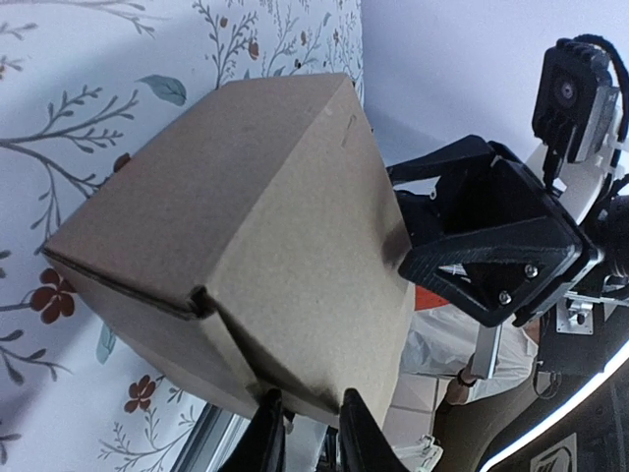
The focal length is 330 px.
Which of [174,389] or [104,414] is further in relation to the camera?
[174,389]

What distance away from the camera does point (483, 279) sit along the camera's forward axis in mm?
156

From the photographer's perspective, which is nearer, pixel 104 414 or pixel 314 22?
pixel 104 414

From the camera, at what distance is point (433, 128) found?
1.722 ft

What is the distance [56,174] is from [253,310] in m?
0.069

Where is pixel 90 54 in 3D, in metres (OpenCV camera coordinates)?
(-0.067, -0.053, 0.077)

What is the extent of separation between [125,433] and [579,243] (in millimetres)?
216

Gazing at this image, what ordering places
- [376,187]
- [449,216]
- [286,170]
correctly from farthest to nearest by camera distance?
1. [449,216]
2. [376,187]
3. [286,170]

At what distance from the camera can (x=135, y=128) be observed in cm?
10.2

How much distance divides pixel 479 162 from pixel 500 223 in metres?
0.035

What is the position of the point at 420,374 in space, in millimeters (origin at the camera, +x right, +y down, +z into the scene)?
(430, 567, 1200)

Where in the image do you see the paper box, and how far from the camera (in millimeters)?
(265, 227), 74 millimeters

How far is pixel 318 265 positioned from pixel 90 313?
78 mm

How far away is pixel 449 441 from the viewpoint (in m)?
3.675

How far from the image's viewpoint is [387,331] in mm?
137

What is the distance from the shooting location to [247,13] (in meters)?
0.151

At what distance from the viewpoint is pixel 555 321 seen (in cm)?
66.3

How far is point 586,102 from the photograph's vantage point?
99mm
